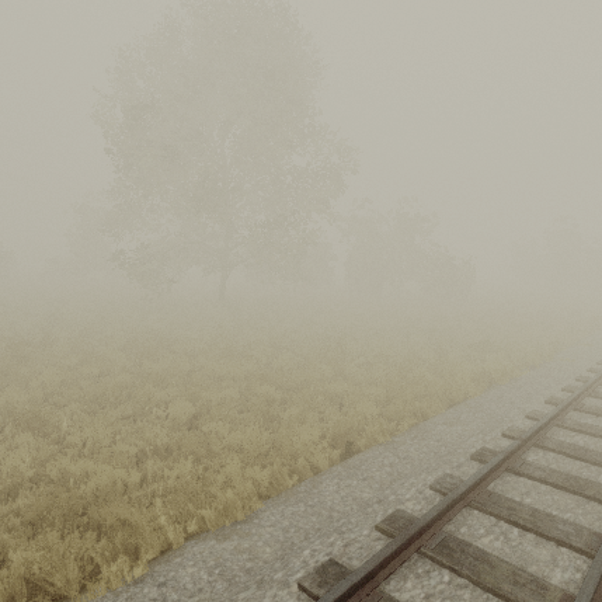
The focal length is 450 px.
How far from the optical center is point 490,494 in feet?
19.6

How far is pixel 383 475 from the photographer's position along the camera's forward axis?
687 centimetres

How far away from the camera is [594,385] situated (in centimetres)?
1068

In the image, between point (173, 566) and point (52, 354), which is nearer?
point (173, 566)

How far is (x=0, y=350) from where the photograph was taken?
1446cm

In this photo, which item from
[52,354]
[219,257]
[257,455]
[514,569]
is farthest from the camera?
[219,257]

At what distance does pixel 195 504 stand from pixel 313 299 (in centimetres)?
2351

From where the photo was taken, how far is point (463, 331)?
19158mm

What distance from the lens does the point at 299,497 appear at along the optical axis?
631cm

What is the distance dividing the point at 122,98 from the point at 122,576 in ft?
79.2

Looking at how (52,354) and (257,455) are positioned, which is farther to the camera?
(52,354)

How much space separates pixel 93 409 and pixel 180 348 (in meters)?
5.66

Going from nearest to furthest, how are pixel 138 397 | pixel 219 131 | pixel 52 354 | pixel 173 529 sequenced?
pixel 173 529
pixel 138 397
pixel 52 354
pixel 219 131

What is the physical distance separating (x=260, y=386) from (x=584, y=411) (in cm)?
686

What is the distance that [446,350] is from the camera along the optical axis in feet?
50.7

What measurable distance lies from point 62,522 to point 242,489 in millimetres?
2199

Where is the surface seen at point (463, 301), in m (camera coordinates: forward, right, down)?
(30.44, 11.19, -0.12)

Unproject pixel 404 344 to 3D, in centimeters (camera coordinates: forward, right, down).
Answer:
(1687, 391, 154)

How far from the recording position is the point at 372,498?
20.3 ft

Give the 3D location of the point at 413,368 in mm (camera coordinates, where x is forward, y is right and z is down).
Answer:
(13083, 3257, 1872)

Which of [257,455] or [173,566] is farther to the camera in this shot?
[257,455]

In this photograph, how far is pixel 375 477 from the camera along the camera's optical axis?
6790mm

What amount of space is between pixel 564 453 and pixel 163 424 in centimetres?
717
